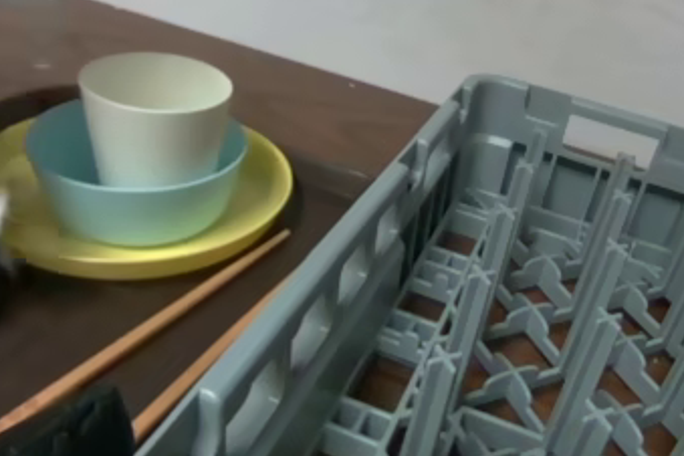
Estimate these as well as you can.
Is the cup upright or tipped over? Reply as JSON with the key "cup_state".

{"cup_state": "upright"}

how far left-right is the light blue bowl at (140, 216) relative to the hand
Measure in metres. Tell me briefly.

Best guess: 0.160 metres to the left.

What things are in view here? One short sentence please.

A cup, a bowl, a plate, a pair of chopsticks, a tray and a grey plastic rack are on a brown table.

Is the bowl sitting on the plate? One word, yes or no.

Yes

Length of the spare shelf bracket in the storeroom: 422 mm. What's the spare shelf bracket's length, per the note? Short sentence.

The spare shelf bracket is 422 mm long.

